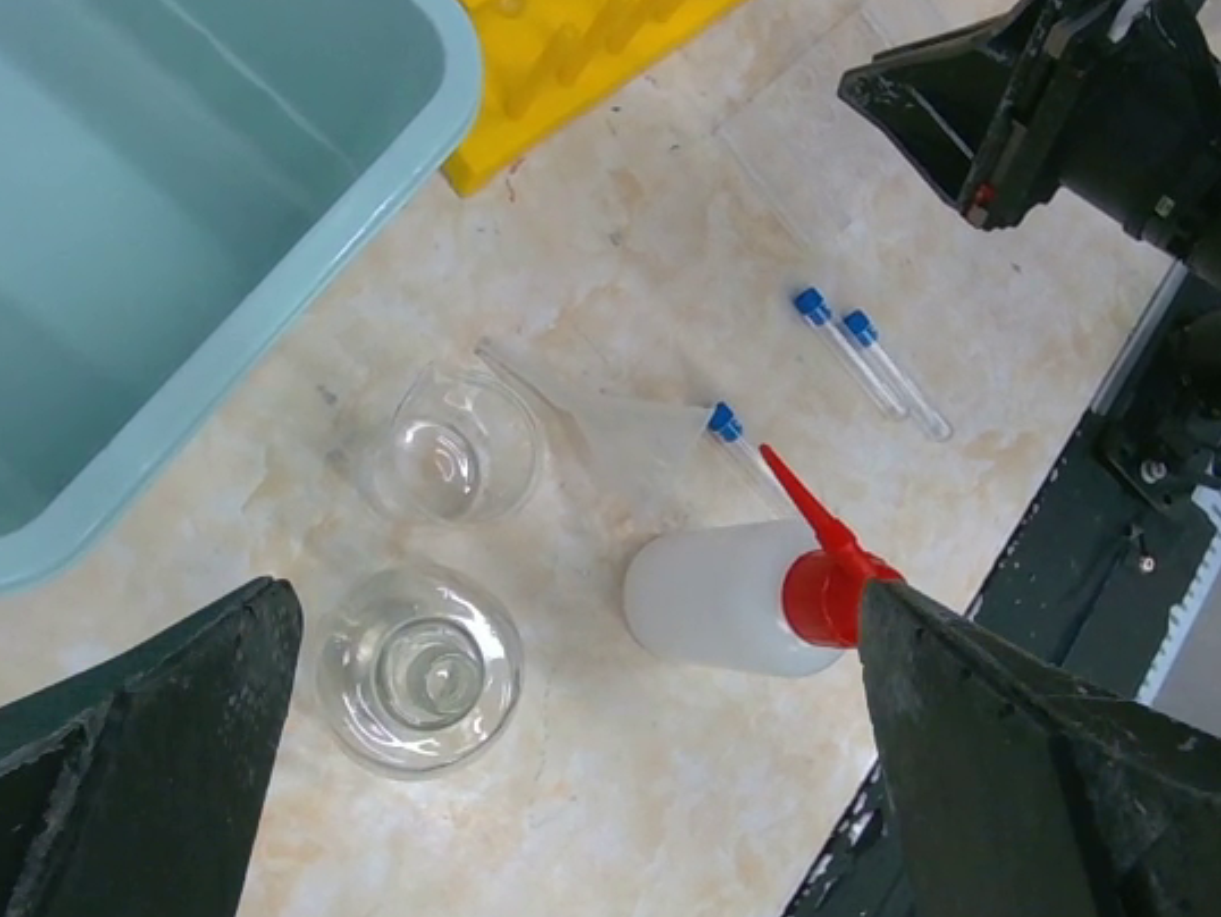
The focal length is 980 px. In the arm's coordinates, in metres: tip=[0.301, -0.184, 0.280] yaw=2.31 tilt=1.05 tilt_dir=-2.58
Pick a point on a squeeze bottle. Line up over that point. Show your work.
Squeeze bottle: pixel (740, 593)
Spot straight below the gripper: (382, 621)
Error right in the picture ≈ 0.120 m
Error up in the picture ≈ 0.010 m
Picture right, in the arm's axes = (cos(yaw), sin(yaw)) = (cos(2.31), sin(2.31)) = (-0.674, 0.739)
Picture up, in the arm's axes = (-sin(yaw), cos(yaw)) = (-0.739, -0.674)
Move = error right × picture right + error up × picture up = 0.120 × (-0.674, 0.739) + 0.010 × (-0.739, -0.674) = (-0.088, 0.082) m
Target = tip + move = (0.301, -0.184) + (-0.088, 0.082) = (0.213, -0.102) m
Length of the move = √((-0.088)² + 0.082²) = 0.120 m
Lined up before the move (within 0.02 m)? 0.120 ≥ 0.02, so no
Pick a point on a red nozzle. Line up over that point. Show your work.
Red nozzle: pixel (829, 575)
Spot straight below the gripper: (382, 621)
Error right in the picture ≈ 0.131 m
Error up in the picture ≈ 0.015 m
Picture right, in the arm's axes = (cos(yaw), sin(yaw)) = (cos(2.31), sin(2.31)) = (-0.674, 0.739)
Picture up, in the arm's axes = (-sin(yaw), cos(yaw)) = (-0.739, -0.674)
Move = error right × picture right + error up × picture up = 0.131 × (-0.674, 0.739) + 0.015 × (-0.739, -0.674) = (-0.099, 0.087) m
Target = tip + move = (0.301, -0.184) + (-0.099, 0.087) = (0.202, -0.097) m
Length of the move = √((-0.099)² + 0.087²) = 0.132 m
Lined up before the move (within 0.02 m)? 0.132 ≥ 0.02, so no
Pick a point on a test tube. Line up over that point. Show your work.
Test tube: pixel (856, 325)
Spot straight below the gripper: (382, 621)
Error right in the picture ≈ 0.232 m
Error up in the picture ≈ 0.149 m
Picture right, in the arm's axes = (cos(yaw), sin(yaw)) = (cos(2.31), sin(2.31)) = (-0.674, 0.739)
Picture up, in the arm's axes = (-sin(yaw), cos(yaw)) = (-0.739, -0.674)
Move = error right × picture right + error up × picture up = 0.232 × (-0.674, 0.739) + 0.149 × (-0.739, -0.674) = (-0.266, 0.071) m
Target = tip + move = (0.301, -0.184) + (-0.266, 0.071) = (0.035, -0.113) m
Length of the move = √((-0.266)² + 0.071²) = 0.275 m
Lined up before the move (within 0.02 m)? 0.275 ≥ 0.02, so no
